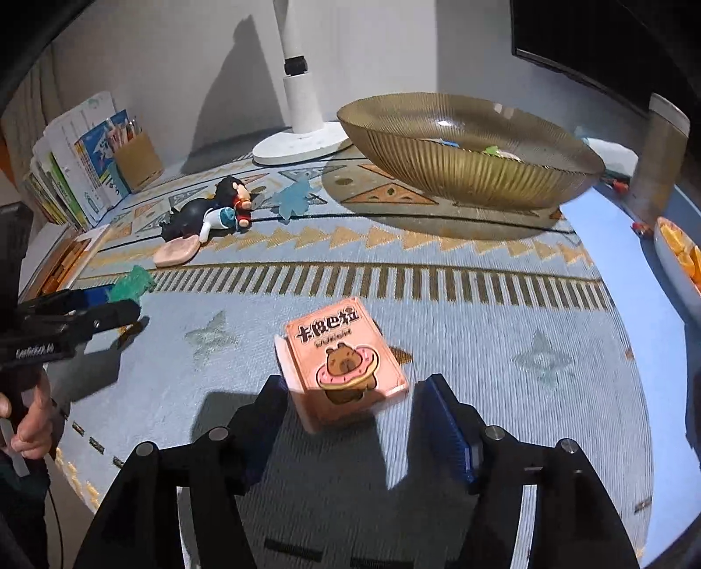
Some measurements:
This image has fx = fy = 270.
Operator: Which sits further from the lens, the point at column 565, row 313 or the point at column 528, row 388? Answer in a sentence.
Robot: Comparing how far the point at column 528, row 388 and the point at column 565, row 313 are from the camera, the farther is the point at column 565, row 313.
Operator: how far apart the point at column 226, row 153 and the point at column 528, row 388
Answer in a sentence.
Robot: The actual distance between the point at column 226, row 153 and the point at column 528, row 388 is close to 54.5 cm.
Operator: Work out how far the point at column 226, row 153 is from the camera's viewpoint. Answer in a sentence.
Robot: The distance from the camera to the point at column 226, row 153 is 40.0 cm.
